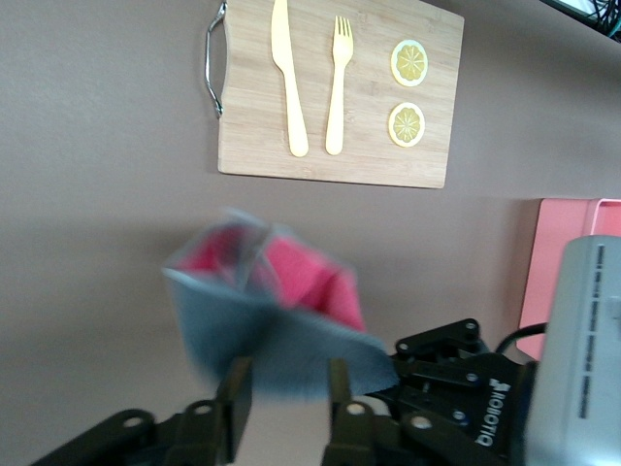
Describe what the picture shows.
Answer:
A black robotic gripper is near a blurry blue-grey and pink cloth above a grey surface, with a wooden board holding a knife, a fork and citrus slices, and a pink container off to the side.
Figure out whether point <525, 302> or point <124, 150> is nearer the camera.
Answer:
point <124, 150>
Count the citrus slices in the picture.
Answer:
Two slices.
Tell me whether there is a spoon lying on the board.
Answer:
No, there is no spoon on the board.
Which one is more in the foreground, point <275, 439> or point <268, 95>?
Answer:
point <268, 95>
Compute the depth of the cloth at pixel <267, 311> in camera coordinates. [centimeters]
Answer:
17.3
